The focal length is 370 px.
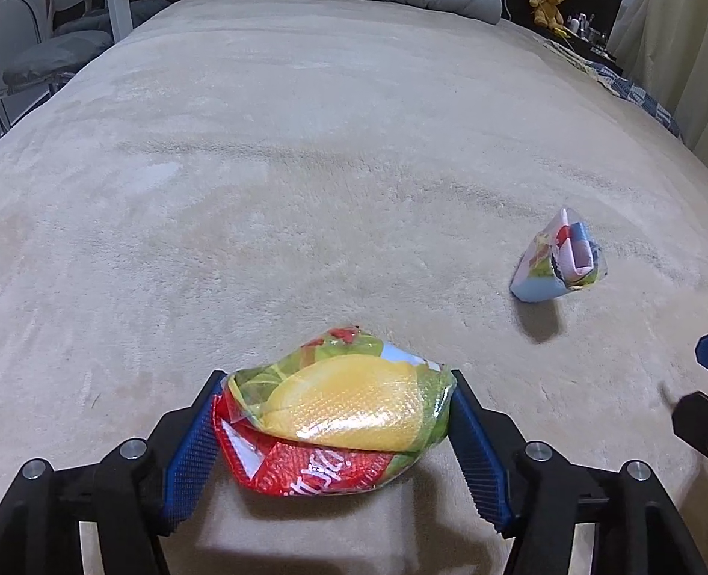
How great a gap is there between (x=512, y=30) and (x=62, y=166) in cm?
149.7

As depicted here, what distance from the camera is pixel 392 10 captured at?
2.577 feet

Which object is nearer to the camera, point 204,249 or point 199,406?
point 199,406

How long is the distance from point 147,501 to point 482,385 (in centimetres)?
13.9

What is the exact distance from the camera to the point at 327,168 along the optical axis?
0.710 feet

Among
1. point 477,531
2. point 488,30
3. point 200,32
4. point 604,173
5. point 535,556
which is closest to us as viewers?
point 535,556

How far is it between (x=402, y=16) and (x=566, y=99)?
503 millimetres

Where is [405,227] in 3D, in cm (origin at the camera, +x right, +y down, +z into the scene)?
(2.8, -3.3, 20.1)

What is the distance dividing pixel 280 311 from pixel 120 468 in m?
0.102

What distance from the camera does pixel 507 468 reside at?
0.072 meters

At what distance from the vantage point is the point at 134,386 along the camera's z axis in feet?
0.418

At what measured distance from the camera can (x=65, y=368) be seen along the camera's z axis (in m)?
0.122

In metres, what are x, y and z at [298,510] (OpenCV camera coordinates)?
(-0.019, 0.079, 0.113)

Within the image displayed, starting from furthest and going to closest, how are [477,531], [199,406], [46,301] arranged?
1. [46,301]
2. [477,531]
3. [199,406]

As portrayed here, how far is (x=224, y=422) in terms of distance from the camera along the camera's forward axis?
0.096 m

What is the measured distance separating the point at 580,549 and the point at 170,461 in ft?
0.560

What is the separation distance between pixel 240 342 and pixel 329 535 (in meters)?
0.084

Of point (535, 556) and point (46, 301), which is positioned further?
point (46, 301)

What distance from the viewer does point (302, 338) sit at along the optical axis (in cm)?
15.4

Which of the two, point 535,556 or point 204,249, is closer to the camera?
point 535,556

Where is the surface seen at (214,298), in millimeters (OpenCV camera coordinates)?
(-62, 5, 157)

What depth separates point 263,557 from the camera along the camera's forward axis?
100mm

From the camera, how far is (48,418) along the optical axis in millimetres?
107
